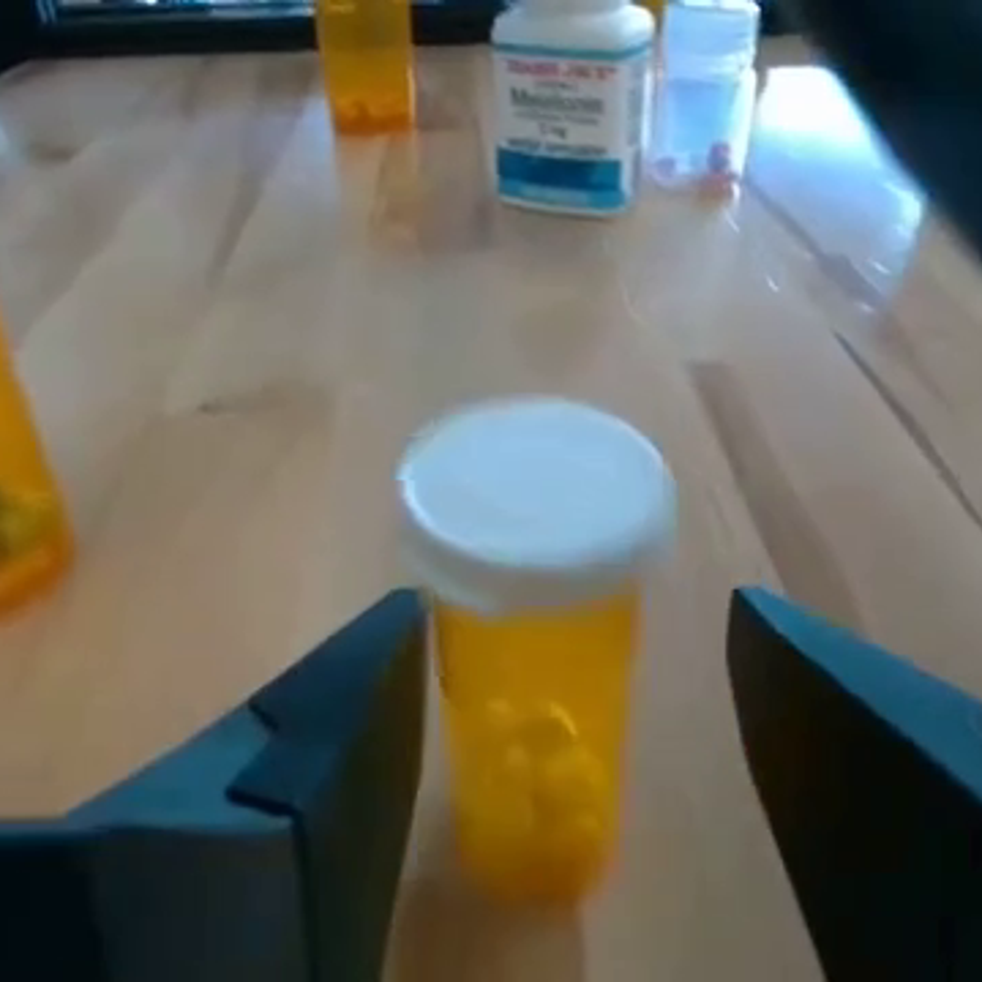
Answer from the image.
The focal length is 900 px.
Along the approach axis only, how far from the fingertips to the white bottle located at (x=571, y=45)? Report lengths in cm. 20.9 cm forward.
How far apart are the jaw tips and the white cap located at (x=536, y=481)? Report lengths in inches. 1.2 in, roughly.
